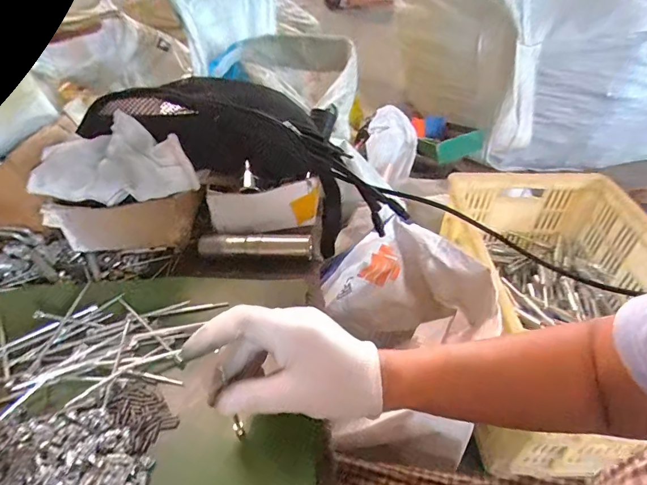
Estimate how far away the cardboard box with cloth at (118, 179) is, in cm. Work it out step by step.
Opposite edges: (26, 187), (200, 187)
Actual size ≈ 19.3 cm
Apparent size = 200 − 26 = 174 px
Focal length ≈ 400 px
Distance from the camera = focal length × actual size / apparent size = 400 × 19.3 / 174 = 44.4 cm
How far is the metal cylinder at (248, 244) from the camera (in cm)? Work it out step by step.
Opposite edges: (197, 246), (313, 246)
Actual size ≈ 12.7 cm
Apparent size = 313 − 197 = 116 px
Distance from the camera = focal length × actual size / apparent size = 400 × 12.7 / 116 = 43.8 cm
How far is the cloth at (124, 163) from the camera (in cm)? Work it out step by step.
Opposite edges: (27, 187), (193, 165)
Actual size ≈ 17.6 cm
Apparent size = √((193 − 27)² + (187 − 165)²) = 167 px
Distance from the camera = focal length × actual size / apparent size = 400 × 17.6 / 167 = 42.2 cm
